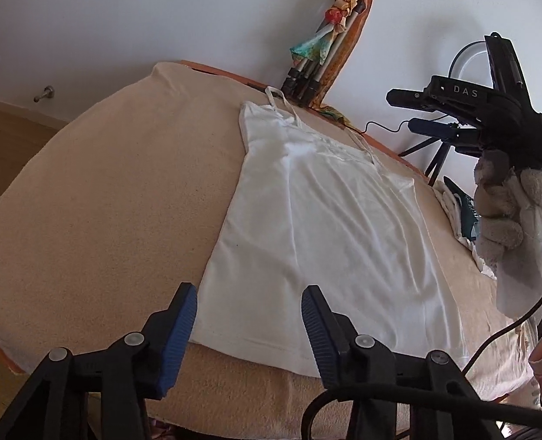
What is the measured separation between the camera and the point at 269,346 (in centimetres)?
17.8

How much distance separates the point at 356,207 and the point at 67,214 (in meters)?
0.338

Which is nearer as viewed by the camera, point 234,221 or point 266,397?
point 266,397

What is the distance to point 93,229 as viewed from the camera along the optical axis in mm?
176

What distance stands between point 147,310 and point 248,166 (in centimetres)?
20.1

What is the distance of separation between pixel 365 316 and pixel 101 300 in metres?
0.227

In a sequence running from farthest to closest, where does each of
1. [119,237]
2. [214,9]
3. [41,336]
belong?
[214,9] → [119,237] → [41,336]

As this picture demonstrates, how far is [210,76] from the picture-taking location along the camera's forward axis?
0.474 m

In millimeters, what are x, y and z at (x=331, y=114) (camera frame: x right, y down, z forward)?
(150, -255, 601)

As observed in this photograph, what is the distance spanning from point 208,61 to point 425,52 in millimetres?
554

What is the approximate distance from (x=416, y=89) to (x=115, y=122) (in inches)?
27.25

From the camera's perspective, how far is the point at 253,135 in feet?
1.158

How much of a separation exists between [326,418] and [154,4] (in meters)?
0.788

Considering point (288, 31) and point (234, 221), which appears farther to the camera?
point (288, 31)

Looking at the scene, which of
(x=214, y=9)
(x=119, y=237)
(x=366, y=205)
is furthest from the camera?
(x=214, y=9)

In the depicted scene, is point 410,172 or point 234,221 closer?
point 234,221

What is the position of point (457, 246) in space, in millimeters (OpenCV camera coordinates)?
(414, 57, 481)

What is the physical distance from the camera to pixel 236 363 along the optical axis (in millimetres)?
161

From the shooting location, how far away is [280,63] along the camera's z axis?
564 mm

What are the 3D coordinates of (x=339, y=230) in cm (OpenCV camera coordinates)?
(8.1, 1.3, 30.6)

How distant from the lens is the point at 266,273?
0.220m

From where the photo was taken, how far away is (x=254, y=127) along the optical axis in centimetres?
37.1

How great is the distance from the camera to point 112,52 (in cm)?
51.2
